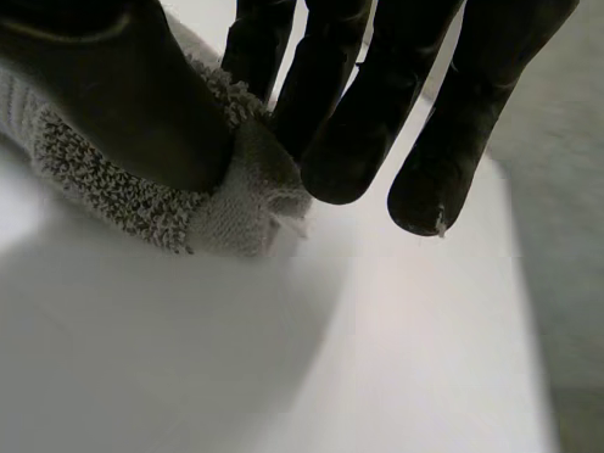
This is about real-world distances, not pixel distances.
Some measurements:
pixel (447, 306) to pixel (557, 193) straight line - 409 mm.
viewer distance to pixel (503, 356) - 318 mm.
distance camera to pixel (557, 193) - 618 mm.
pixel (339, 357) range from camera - 215 mm.
